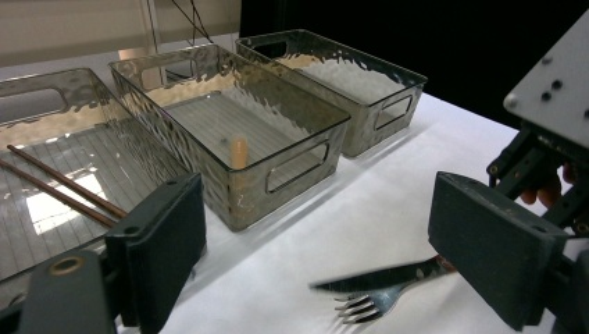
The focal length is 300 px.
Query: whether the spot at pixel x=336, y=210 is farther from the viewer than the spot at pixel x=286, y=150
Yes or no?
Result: yes
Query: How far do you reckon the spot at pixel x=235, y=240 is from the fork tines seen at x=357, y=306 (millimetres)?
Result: 118 millimeters
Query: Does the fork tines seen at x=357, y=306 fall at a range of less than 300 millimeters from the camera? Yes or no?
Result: yes
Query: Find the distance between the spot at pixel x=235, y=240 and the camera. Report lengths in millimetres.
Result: 274 millimeters
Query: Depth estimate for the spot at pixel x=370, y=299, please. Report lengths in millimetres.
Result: 241 millimeters
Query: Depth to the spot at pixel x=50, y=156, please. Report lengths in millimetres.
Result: 333 millimeters
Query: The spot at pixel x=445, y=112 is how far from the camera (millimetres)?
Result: 517 millimeters
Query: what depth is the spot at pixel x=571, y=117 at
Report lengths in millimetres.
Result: 150 millimeters
